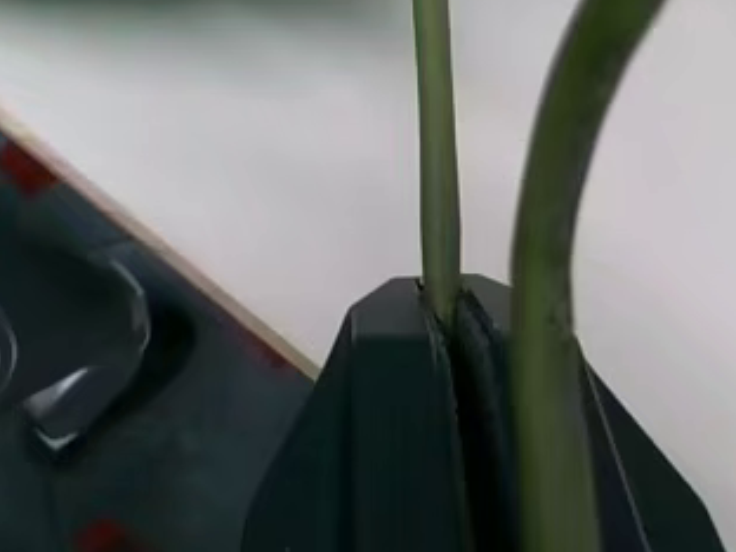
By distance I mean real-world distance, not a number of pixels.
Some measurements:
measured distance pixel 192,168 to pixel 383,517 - 11.4 centimeters
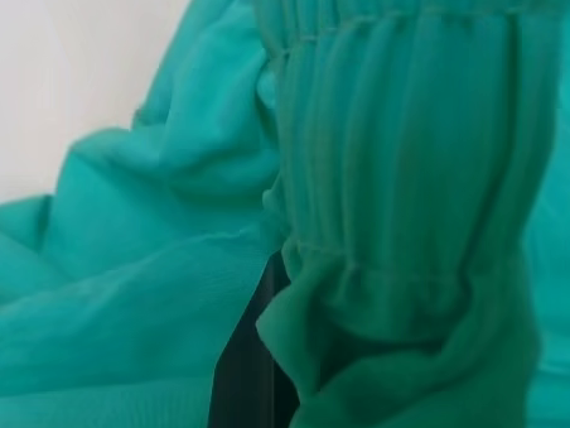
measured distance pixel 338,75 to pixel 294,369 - 3.8 centimeters
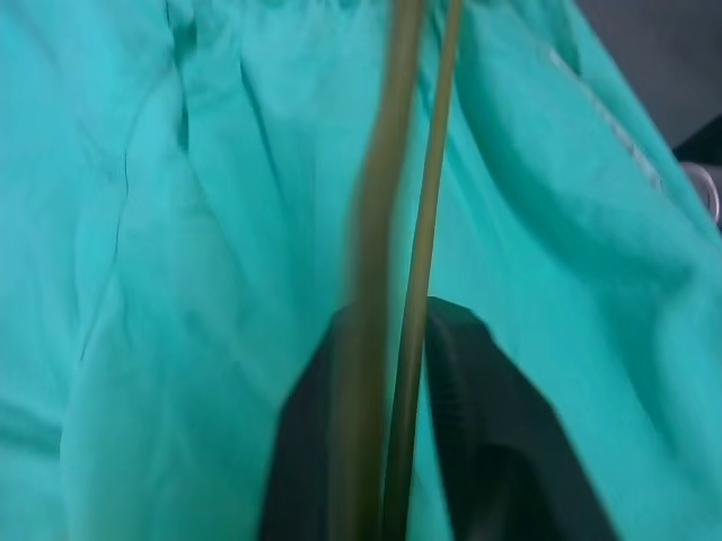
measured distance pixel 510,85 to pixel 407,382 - 14.5 centimeters
